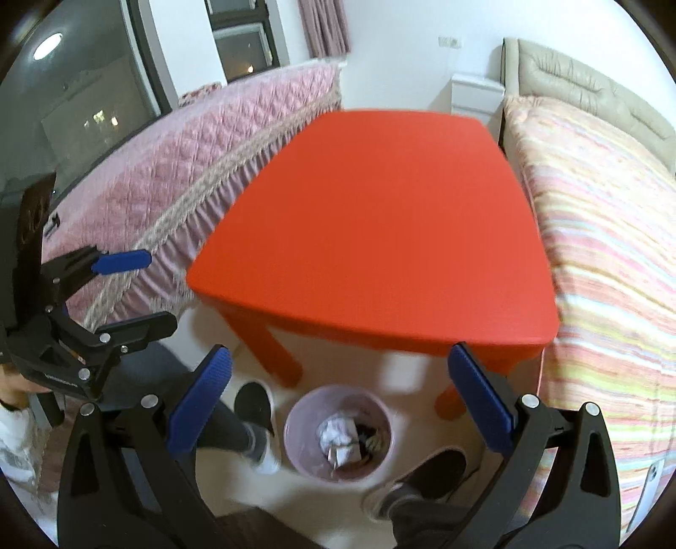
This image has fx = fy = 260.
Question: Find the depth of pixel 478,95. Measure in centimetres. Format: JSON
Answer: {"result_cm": 113.7}

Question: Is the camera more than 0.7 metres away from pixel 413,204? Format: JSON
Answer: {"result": false}

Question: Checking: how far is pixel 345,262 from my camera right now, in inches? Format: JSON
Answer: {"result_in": 12.7}

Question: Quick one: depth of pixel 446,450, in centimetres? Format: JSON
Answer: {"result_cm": 48.8}

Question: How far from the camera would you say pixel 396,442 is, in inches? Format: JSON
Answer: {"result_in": 21.6}

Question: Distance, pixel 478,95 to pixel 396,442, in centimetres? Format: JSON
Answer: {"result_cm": 178.4}

